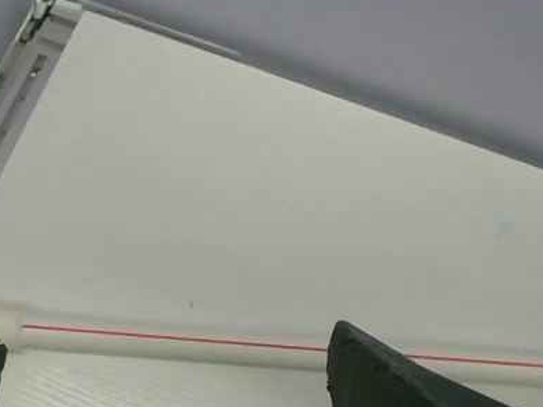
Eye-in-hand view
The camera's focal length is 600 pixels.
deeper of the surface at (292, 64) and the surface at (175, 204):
the surface at (292, 64)
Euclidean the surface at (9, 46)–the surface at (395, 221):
40.7 centimeters
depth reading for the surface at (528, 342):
54.5 centimeters
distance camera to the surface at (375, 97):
62.4 centimeters
